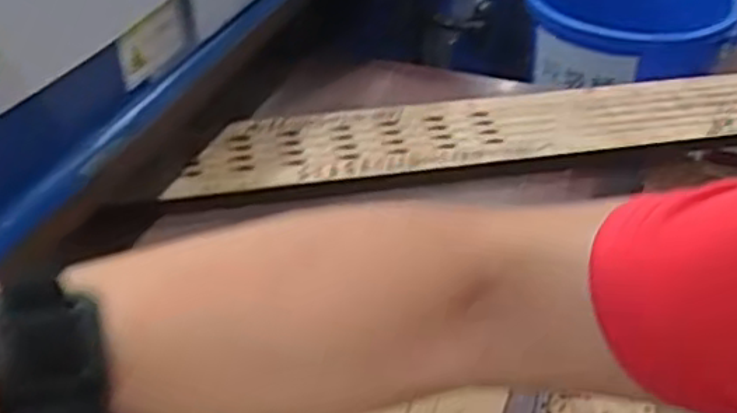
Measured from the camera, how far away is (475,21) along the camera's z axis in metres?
1.17

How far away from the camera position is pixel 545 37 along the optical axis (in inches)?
85.02

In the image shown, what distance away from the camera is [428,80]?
1002mm

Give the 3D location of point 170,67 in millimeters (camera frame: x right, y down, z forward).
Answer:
(-181, -127, 786)

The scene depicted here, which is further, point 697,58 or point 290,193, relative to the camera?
point 697,58

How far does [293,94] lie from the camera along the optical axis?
3.625ft

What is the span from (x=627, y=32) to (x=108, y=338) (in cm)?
198.8

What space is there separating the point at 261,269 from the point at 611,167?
64.1 centimetres

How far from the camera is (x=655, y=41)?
208.0cm

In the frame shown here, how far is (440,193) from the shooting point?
0.84 metres

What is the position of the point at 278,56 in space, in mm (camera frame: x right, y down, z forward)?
(-115, -191, 1088)

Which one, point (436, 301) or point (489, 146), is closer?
point (436, 301)

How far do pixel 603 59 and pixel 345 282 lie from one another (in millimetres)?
1913

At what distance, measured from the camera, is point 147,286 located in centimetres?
29.8

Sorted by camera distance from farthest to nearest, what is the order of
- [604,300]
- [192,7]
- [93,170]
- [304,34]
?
1. [304,34]
2. [192,7]
3. [93,170]
4. [604,300]

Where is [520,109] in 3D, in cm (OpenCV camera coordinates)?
(16.7, -10.6, 92.2)

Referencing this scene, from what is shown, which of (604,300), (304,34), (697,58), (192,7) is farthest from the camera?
(697,58)

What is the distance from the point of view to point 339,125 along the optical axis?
902 millimetres

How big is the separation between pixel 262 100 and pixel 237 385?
81.7 centimetres

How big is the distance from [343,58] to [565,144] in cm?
46.2

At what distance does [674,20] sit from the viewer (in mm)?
2112

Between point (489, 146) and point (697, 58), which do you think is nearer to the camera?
point (489, 146)

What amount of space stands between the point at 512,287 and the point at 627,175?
613 millimetres
